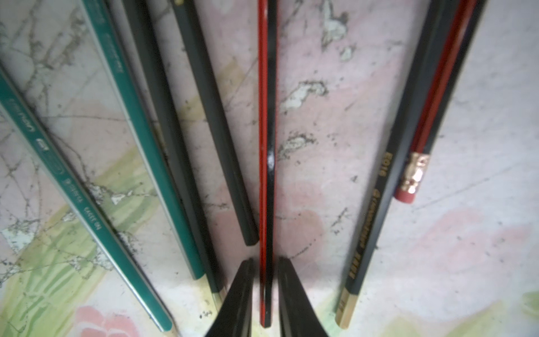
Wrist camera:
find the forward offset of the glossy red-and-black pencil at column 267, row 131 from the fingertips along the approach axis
0.5 centimeters
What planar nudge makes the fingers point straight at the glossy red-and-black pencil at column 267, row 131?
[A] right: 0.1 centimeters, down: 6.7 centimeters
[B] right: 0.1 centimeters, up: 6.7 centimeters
B
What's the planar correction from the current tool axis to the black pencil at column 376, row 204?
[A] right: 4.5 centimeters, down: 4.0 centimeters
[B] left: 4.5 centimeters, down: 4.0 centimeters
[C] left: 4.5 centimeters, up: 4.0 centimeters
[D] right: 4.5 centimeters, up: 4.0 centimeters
D
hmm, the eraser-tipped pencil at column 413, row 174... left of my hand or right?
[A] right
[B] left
A
